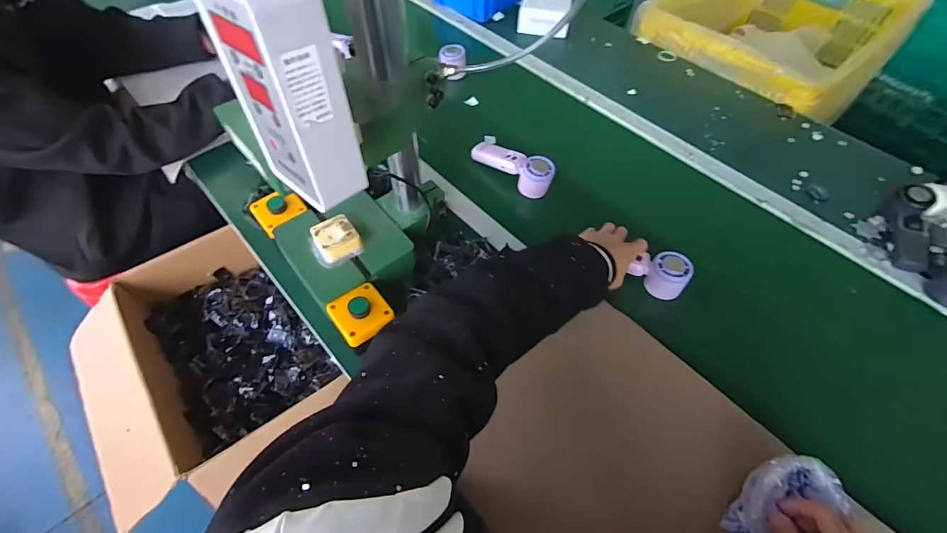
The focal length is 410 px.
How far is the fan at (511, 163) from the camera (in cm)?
75.8
